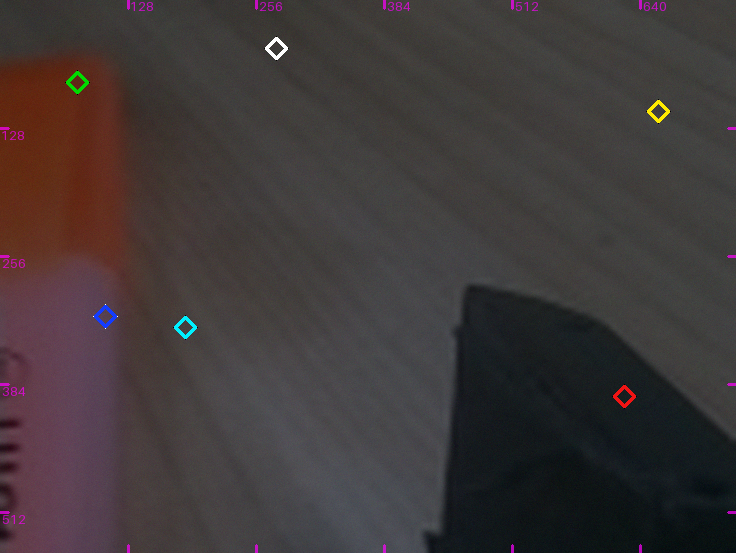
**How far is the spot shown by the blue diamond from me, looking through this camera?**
14.7 cm

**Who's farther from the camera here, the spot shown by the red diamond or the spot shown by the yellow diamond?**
the spot shown by the yellow diamond

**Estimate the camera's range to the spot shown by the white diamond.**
19.1 cm

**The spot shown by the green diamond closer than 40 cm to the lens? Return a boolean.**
true

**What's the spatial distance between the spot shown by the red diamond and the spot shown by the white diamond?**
11.7 cm

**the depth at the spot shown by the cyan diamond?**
15.6 cm

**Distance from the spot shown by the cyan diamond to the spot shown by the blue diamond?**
1.3 cm

